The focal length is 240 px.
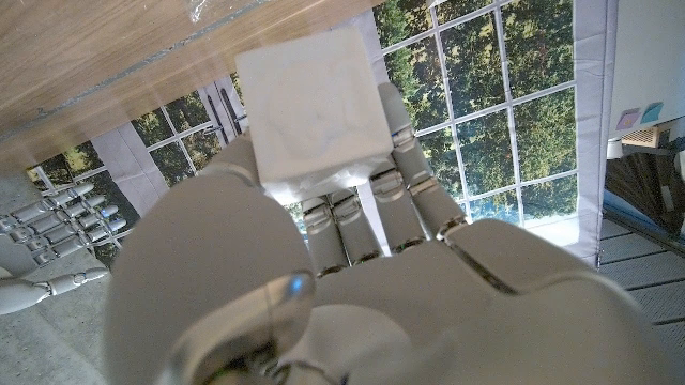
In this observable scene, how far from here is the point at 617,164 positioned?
1.460m

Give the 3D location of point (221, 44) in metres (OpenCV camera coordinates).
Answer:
(-0.201, -0.245, 0.411)

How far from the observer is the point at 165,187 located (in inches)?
29.10

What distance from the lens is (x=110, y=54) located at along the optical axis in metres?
0.307

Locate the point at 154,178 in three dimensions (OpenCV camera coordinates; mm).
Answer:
(-562, -59, 733)

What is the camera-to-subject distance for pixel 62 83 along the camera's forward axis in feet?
1.091

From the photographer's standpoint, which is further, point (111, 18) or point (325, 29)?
point (325, 29)

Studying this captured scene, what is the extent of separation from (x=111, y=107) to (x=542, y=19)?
3.069 feet

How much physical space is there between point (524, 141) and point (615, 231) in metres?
1.829

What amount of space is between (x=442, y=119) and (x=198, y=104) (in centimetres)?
64.3

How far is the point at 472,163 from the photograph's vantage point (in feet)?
2.039

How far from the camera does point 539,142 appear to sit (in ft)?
1.918

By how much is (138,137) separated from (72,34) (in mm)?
544

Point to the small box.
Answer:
[311,104]

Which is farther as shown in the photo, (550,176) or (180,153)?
(180,153)

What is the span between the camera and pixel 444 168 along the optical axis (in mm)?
634

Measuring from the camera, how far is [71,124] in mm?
506

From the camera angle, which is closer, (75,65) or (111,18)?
(111,18)
